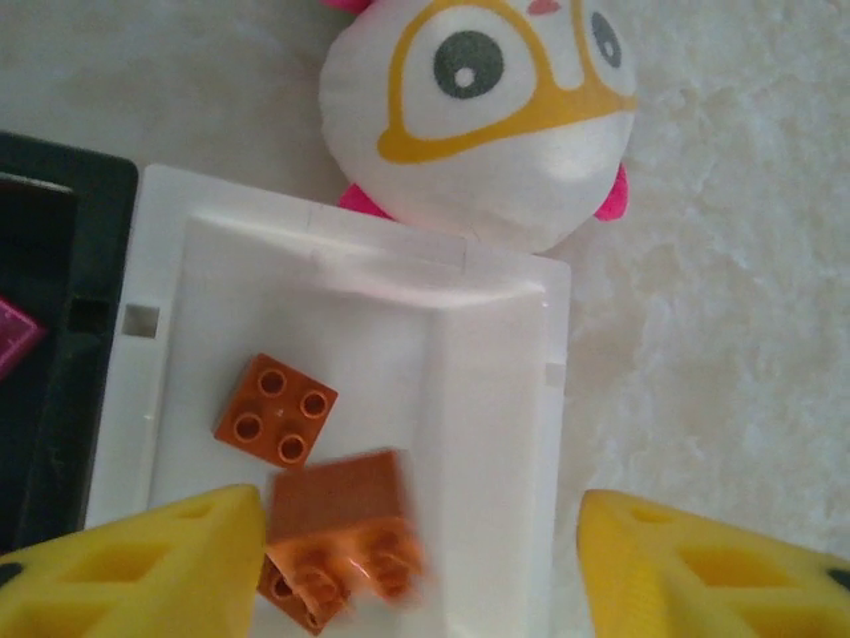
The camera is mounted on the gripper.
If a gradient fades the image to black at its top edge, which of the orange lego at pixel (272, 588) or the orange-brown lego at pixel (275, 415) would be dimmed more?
the orange-brown lego
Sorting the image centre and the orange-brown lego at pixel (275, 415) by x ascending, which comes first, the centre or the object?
the object
